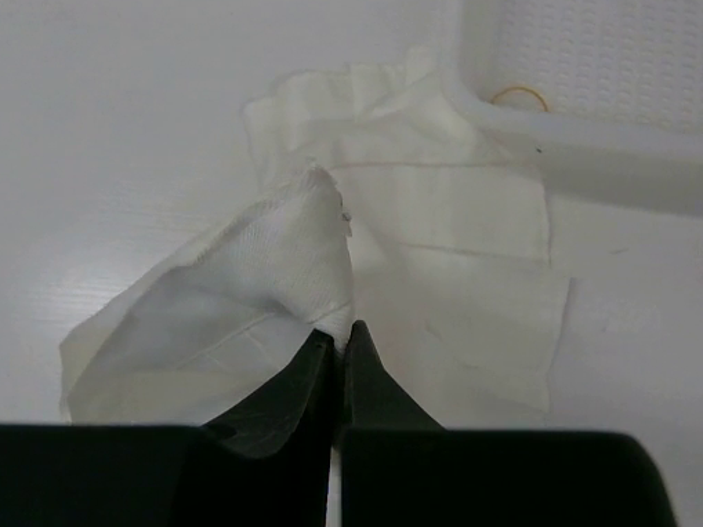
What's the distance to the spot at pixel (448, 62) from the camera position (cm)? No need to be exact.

32 centimetres

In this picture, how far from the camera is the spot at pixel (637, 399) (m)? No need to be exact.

0.37 metres

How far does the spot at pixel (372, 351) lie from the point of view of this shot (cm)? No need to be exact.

12 centimetres

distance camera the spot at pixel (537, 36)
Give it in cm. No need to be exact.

42 centimetres

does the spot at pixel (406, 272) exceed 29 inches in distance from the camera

no

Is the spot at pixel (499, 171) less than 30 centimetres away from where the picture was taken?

no

